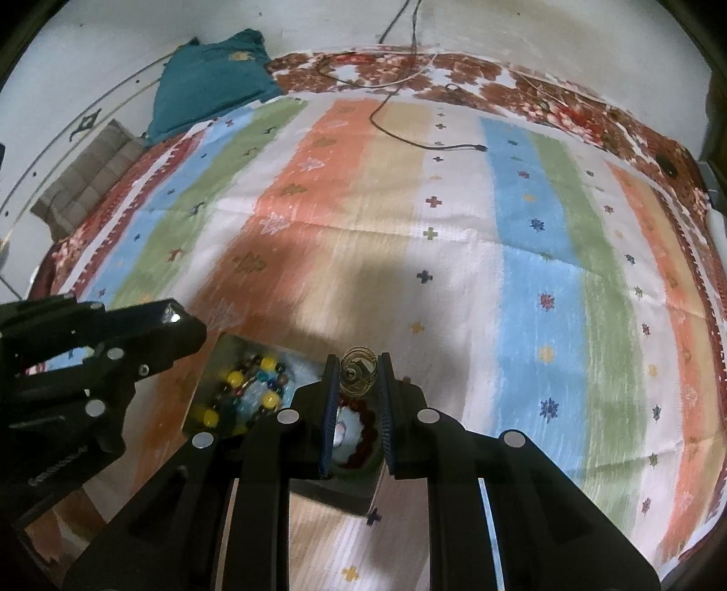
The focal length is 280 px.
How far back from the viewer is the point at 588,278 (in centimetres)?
26.0

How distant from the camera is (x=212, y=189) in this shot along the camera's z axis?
0.373 metres

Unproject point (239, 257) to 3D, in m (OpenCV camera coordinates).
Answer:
(-0.142, -0.047, 0.300)

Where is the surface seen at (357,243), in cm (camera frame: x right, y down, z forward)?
(-0.5, -5.9, 30.5)

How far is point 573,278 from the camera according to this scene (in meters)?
0.261

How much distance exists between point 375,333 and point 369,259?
0.084 meters

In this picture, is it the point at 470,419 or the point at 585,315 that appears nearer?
the point at 470,419

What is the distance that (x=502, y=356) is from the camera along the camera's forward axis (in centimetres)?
22.9

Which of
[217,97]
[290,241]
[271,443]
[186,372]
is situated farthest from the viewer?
[217,97]

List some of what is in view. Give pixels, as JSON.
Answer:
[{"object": "gold coiled ring", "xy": [360, 369]}, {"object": "dark red bead bracelet", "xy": [366, 432]}]

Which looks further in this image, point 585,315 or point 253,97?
point 253,97

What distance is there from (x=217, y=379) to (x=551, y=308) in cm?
32.3

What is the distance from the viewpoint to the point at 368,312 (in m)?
0.264

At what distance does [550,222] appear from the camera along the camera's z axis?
1.004 feet

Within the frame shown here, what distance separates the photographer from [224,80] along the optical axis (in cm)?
53.2

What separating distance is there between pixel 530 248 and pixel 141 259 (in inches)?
20.92

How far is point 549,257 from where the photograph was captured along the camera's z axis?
0.904 ft

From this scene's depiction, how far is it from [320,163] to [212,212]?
17.6 centimetres
